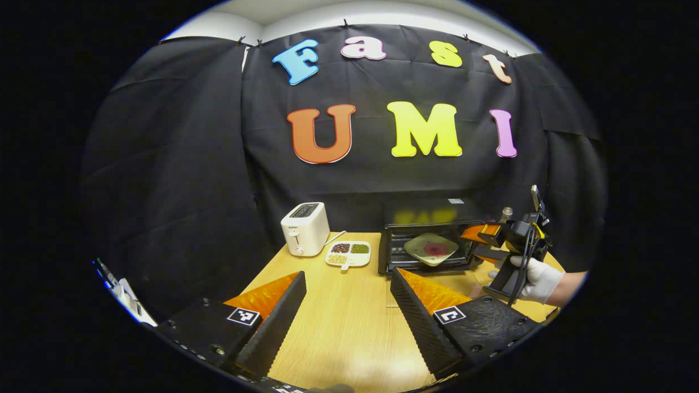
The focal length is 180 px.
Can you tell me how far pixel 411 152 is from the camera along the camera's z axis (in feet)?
2.331

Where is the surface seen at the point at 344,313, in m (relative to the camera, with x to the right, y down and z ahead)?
(-0.012, 0.313, 0.339)

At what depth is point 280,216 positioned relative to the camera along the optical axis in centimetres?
84.3

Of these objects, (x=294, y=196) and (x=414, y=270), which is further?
(x=294, y=196)

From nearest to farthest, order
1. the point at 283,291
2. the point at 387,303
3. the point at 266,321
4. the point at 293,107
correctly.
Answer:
the point at 266,321 → the point at 283,291 → the point at 387,303 → the point at 293,107

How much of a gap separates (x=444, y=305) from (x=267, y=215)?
2.943 ft

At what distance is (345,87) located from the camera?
0.654 metres

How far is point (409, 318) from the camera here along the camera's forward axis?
89 millimetres

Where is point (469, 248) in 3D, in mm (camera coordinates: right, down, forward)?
(337, 165, 398)

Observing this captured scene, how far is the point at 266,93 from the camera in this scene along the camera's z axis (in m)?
0.632

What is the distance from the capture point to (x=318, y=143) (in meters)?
0.728

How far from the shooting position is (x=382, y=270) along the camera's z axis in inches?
18.00

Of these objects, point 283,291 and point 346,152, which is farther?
point 346,152

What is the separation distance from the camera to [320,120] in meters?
0.699

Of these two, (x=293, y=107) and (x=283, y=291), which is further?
(x=293, y=107)

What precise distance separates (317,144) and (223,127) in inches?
17.27

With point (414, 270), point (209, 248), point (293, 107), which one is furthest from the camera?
point (293, 107)

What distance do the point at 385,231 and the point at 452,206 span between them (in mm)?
245

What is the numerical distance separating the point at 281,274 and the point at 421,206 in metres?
0.500

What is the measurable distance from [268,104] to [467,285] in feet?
3.483

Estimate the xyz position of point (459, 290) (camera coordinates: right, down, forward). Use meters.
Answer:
(0.294, 0.282, 0.346)

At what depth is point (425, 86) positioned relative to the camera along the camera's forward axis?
0.620 metres

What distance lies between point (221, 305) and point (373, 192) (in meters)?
0.719
